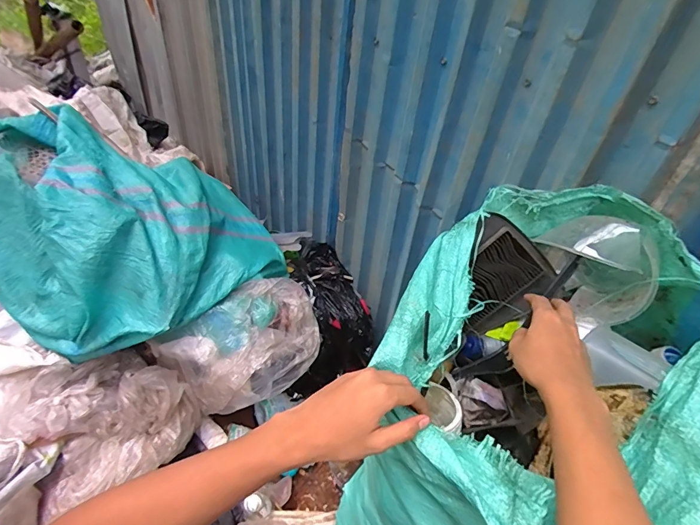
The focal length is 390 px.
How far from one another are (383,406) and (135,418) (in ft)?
2.552

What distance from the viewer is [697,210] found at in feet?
1.722

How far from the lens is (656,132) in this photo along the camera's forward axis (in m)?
0.515

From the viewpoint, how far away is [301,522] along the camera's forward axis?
2.992ft

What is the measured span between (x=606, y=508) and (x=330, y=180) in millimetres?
912

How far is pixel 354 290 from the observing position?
3.692 feet

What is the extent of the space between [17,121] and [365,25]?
2.737ft

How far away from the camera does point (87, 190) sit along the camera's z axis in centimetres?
78.4

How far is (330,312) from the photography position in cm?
106.6

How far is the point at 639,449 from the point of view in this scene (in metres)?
0.376

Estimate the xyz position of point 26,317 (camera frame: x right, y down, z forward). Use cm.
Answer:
(-72.7, 12.4, 83.1)

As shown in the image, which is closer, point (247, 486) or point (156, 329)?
point (247, 486)

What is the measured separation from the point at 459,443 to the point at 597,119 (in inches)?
17.68

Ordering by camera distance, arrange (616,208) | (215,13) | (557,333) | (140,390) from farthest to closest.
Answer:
(215,13), (140,390), (616,208), (557,333)

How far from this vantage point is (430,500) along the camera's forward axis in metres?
0.459

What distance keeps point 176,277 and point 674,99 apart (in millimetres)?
878

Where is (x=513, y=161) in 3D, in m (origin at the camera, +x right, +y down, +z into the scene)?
(0.261, -0.164, 0.659)

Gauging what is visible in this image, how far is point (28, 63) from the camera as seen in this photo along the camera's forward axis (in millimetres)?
1904

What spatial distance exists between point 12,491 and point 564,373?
100.5 centimetres

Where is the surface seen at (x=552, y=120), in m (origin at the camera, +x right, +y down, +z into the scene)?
(0.291, -0.205, 0.596)

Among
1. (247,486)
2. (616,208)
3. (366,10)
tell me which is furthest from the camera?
(366,10)

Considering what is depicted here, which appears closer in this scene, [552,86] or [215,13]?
[552,86]

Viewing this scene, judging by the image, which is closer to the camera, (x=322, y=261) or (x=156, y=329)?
(x=156, y=329)
